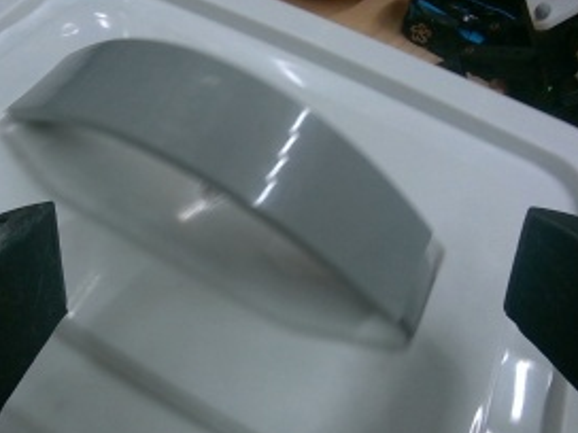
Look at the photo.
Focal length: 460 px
- Between the spot at pixel (x=491, y=49) and the spot at pixel (x=562, y=90), what's the distance?
Options: 12.0 cm | 6.8 cm
- 6.8 cm
- Does the spot at pixel (x=525, y=73) lie farther from the camera than the spot at pixel (x=447, y=56)?
Options: Yes | No
- No
- Which is nearer in depth, the spot at pixel (x=553, y=111) or the spot at pixel (x=491, y=49)?
Options: the spot at pixel (x=553, y=111) | the spot at pixel (x=491, y=49)
- the spot at pixel (x=553, y=111)
- Does the spot at pixel (x=549, y=62) appear closer to the camera than the spot at pixel (x=445, y=196) in this picture?
Options: Yes | No
- No
- the depth at the spot at pixel (x=562, y=90)?
Options: 36.7 cm | 25.5 cm
- 25.5 cm
- How far would I have to move to get from the spot at pixel (x=445, y=196) to the spot at pixel (x=553, y=111) in a straight line?
Options: 23.4 cm | 12.2 cm
- 12.2 cm
